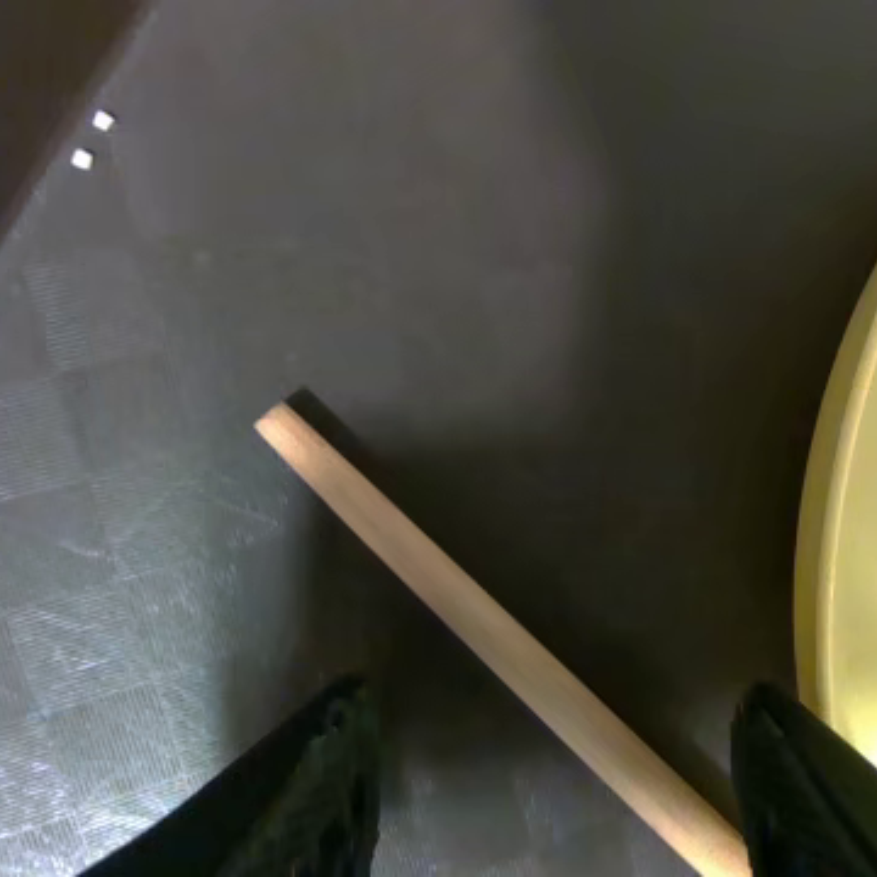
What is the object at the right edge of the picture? It is a yellow object with a curved rim, possibly a bowl or plate, only partly in view.
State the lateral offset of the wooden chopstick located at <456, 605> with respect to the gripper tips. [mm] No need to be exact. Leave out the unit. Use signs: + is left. 12
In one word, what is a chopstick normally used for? Eating
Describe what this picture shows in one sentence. A thin wooden stick lies diagonally on a dark surface with a faint checkered texture, with part of a yellow round-edged object at the right, two tiny white squares at the upper left, and dark gripper fingers at the bottom.
